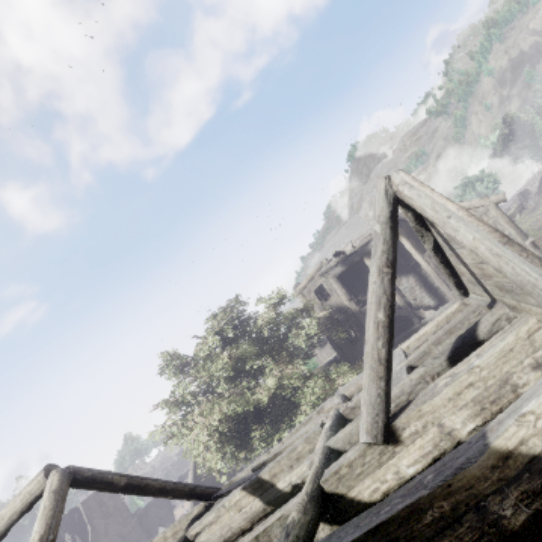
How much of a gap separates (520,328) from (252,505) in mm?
7995

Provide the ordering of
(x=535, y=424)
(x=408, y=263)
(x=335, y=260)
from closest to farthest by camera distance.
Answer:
(x=535, y=424)
(x=335, y=260)
(x=408, y=263)

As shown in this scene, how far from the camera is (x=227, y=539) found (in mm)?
11955

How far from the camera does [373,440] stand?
7.08 meters

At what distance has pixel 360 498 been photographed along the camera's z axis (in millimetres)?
7308

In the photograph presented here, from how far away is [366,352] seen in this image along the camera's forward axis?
7701mm

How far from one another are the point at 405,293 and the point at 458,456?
2420cm

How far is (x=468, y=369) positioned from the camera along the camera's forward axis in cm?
700

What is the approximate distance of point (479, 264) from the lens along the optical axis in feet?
25.4

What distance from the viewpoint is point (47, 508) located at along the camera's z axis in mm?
9756

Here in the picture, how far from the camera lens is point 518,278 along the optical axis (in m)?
5.41

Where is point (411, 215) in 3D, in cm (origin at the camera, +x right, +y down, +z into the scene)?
(285, -113, 955)

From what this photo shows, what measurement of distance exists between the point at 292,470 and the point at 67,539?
52.1 meters

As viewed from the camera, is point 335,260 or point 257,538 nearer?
point 257,538

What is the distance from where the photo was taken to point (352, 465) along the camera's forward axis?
7403 mm

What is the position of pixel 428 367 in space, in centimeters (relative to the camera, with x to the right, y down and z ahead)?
(288, 176, 871)

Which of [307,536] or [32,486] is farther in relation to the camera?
[32,486]

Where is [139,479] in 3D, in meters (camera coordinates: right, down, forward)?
(-3.15, 5.04, 12.12)

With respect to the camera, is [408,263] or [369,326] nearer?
[369,326]

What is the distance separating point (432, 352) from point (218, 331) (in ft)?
43.5

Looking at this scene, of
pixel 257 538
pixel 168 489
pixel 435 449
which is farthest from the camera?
pixel 168 489

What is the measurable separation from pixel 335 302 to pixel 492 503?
75.8 ft

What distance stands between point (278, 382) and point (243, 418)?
214 centimetres
